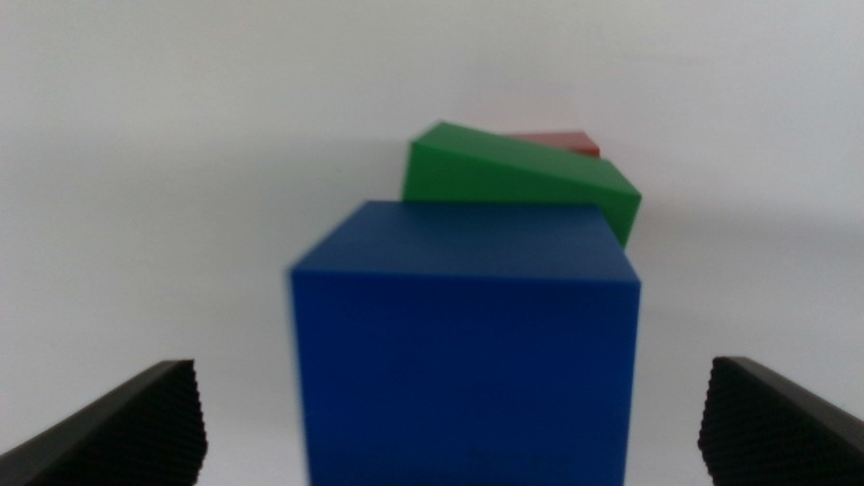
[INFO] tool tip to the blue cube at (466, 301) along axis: 0.007 meters.
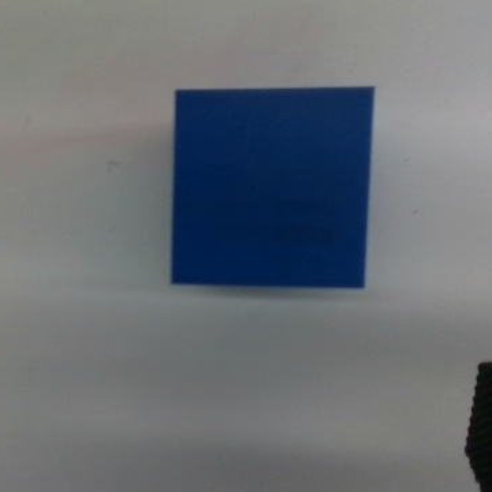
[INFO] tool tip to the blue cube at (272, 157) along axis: 0.053 meters.
